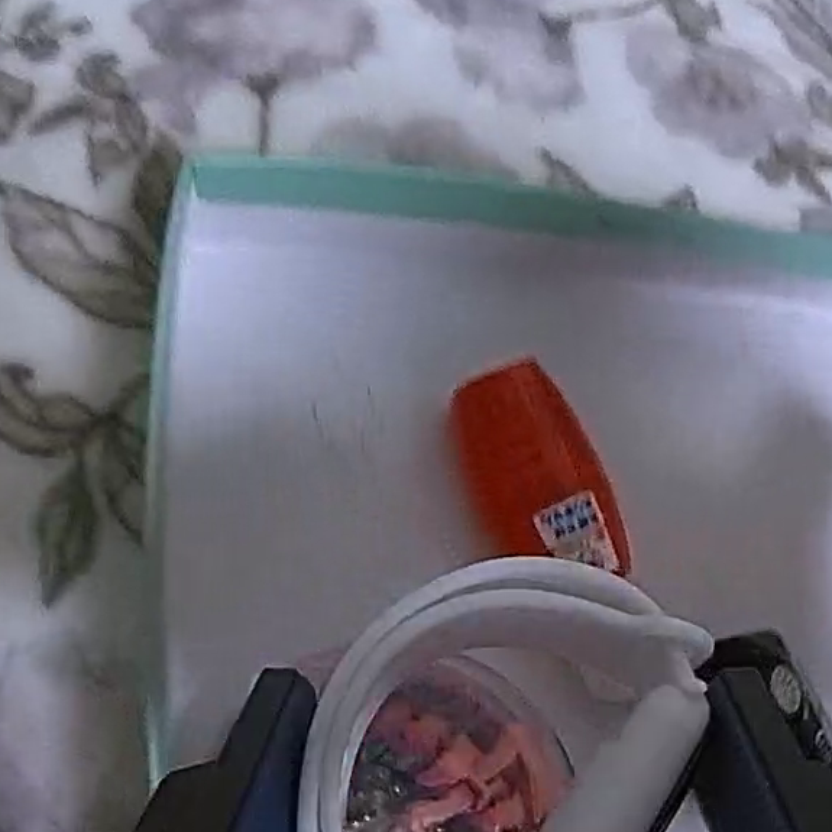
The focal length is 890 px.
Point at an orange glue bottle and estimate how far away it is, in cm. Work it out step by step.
Location: (543, 476)
Endpoints: (470, 510), (600, 456)
Size in pixels = √((600 − 470)² + (510 − 456)²) = 141 px
Actual size ≈ 3.0 cm
Distance from the camera = focal length × actual size ÷ size in pixels = 890 × 3.0 ÷ 141 = 18.9 cm
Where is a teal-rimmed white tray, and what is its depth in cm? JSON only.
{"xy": [565, 209], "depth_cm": 20.8}
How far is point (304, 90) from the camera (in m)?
0.223
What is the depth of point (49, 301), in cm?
18.1
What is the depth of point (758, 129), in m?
0.284
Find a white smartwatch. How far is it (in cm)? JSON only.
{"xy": [630, 773], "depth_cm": 10.7}
